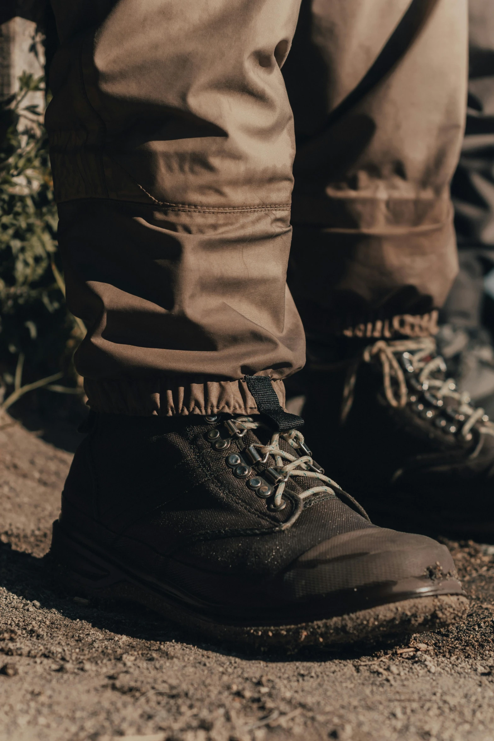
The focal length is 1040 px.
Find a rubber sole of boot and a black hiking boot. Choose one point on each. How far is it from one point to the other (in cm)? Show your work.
Rubber sole of boot: at (258, 636), depth ~ 66.8 cm
Black hiking boot: at (241, 538), depth ~ 69.2 cm
Gap in the image plane ~ 6.0 cm
Depth gap = 69.2 - 66.8 = 2.4 cm
Total distance = sqrt(gap in the image plane**2 + depth gap**2) = sqrt(6.0**2 + 2.4**2) = 6.5 cm
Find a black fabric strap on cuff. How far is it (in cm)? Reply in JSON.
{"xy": [271, 404], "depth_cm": 74.1}
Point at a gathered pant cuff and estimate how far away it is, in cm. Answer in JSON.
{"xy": [173, 396], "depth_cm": 72.6}
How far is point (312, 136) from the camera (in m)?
0.961
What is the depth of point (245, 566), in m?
0.679
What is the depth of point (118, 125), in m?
0.710
